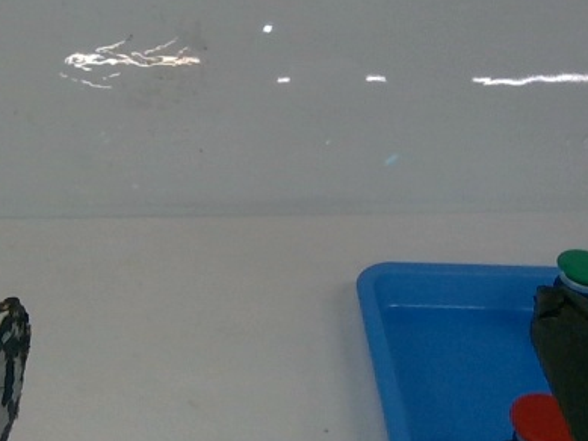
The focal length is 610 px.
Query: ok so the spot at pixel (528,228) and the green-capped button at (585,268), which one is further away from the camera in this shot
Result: spot at pixel (528,228)
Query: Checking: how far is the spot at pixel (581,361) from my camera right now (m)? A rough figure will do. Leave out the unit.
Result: 0.10
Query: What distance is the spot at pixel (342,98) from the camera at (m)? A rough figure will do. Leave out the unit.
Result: 0.65
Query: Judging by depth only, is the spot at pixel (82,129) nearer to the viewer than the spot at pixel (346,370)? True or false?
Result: false
